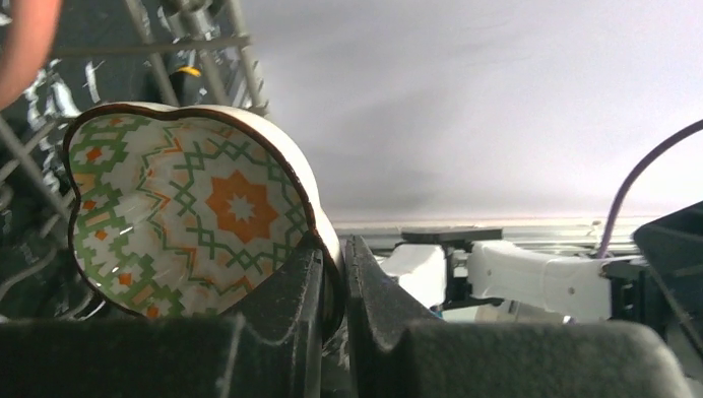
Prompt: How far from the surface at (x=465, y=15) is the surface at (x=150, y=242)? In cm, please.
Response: It's about 37.3 cm.

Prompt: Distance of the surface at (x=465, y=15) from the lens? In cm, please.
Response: I'd say 42.2 cm.

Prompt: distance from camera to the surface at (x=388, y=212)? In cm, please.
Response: It's roughly 66.2 cm from the lens.

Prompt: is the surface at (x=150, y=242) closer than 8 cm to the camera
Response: no

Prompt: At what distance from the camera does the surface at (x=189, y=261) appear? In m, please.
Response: 0.164 m.

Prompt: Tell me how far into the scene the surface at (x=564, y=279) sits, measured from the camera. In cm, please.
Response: Looks like 40.3 cm.

